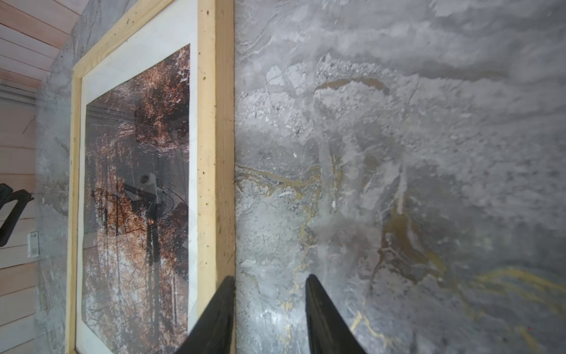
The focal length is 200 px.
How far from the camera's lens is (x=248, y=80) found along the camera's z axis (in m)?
0.15

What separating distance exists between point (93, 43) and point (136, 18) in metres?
0.19

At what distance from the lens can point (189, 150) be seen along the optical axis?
0.17 m

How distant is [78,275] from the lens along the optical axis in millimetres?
308

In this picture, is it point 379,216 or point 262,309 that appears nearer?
point 379,216

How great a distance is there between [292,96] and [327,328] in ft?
0.38

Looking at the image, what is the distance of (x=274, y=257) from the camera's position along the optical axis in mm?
135

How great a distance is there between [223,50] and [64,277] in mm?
520

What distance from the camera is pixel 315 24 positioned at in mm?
123

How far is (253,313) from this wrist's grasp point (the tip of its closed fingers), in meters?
0.07

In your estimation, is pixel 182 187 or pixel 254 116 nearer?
pixel 254 116

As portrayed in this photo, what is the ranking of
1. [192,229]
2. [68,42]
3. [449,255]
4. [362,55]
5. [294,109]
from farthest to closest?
1. [68,42]
2. [192,229]
3. [294,109]
4. [362,55]
5. [449,255]

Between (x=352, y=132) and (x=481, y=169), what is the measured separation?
0.179ft

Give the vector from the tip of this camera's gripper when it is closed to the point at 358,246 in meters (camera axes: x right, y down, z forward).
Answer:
(0.049, -0.013, 0.013)

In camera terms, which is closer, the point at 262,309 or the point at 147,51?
the point at 262,309

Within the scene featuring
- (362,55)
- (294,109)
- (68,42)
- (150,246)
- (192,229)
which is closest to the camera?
(362,55)

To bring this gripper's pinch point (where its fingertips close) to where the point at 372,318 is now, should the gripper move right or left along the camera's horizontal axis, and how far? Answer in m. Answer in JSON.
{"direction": "right", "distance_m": 0.055}

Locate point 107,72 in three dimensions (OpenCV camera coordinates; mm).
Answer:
(-217, -127, 264)

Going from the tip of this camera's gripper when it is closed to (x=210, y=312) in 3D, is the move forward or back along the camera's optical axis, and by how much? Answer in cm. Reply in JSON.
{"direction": "back", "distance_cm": 2.4}

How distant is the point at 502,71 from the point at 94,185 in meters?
0.40

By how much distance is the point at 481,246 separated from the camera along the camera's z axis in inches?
3.23

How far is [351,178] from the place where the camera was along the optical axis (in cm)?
11.0

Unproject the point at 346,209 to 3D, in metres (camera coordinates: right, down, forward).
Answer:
(0.043, 0.019, 0.111)

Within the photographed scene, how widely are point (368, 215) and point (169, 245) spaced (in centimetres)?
16.9

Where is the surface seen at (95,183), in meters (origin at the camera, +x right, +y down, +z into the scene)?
(-0.246, 0.012, 0.281)

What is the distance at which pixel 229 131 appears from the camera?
152mm

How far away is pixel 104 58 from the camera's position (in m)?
0.27
